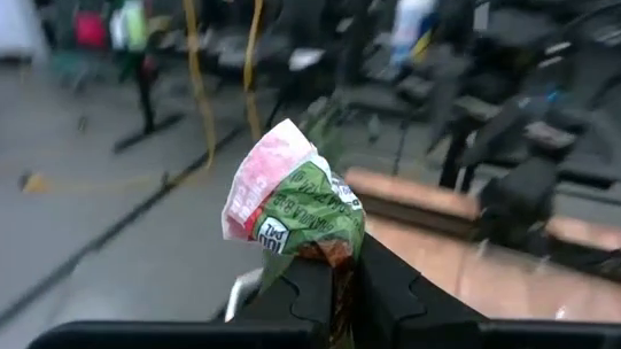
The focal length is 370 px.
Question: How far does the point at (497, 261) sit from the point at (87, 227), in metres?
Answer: 2.12 meters.

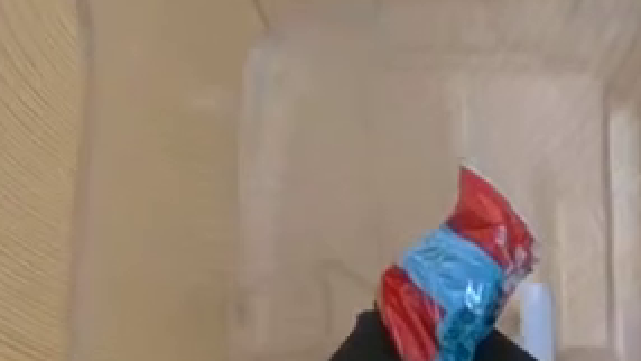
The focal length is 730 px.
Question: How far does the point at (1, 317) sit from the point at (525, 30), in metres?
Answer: 0.20 meters.

